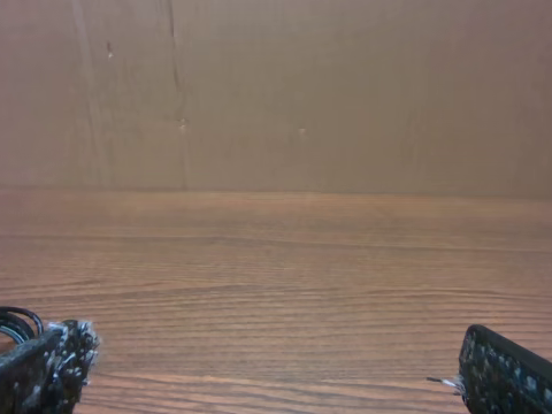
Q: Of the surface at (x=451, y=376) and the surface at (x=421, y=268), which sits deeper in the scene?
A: the surface at (x=421, y=268)
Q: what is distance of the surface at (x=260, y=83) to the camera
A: 57.0 centimetres
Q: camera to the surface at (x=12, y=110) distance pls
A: 60.2 centimetres
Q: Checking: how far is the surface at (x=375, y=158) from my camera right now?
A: 61.3 centimetres
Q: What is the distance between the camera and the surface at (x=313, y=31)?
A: 53.7 centimetres
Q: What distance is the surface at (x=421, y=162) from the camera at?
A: 61.4 centimetres
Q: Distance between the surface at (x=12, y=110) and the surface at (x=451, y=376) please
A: 70.8 centimetres
